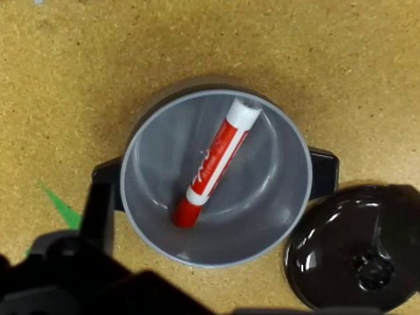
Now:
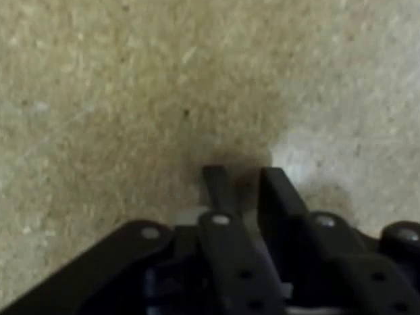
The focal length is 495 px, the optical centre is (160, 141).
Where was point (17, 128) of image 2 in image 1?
[153, 59]
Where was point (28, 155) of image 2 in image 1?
[151, 73]
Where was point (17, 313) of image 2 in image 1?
on the gripper
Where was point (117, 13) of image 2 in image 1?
[218, 30]
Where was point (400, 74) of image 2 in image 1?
[321, 108]
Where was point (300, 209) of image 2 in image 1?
on the gripper
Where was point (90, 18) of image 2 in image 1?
[206, 27]
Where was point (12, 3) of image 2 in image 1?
[179, 7]
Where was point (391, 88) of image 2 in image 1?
[315, 112]
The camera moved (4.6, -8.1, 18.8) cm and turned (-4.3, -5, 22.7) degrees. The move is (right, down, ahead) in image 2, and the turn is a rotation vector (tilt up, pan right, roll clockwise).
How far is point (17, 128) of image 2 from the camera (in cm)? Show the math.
In image 1: (153, 59)
Lens distortion: small
Corrected for the turn = (153, 59) rotated by (4.3, 5, -22.7) degrees = (156, 22)
Parallax in x = 156 - 17 = 139 px
Pixels from centre = 156 - 160 = -4 px
Depth = (focal length * move right - pixels from centre * move ahead) / parallax = (495 * 4.6 - (-4) * 18.8) / 139 = (2277 - (-75.2)) / 139 = 2352.2 / 139 = 16.9 cm
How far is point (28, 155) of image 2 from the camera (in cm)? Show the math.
In image 1: (151, 73)
Lens distortion: small
Corrected for the turn = (151, 73) rotated by (4.3, 5, -22.7) degrees = (160, 36)
Parallax in x = 160 - 28 = 132 px
Pixels from centre = 160 - 160 = 0 px
Depth = (focal length * move right - pixels from centre * move ahead) / parallax = (495 * 4.6 - 0 * 18.8) / 132 = (2277 - 0) / 132 = 2277 / 132 = 17.2 cm
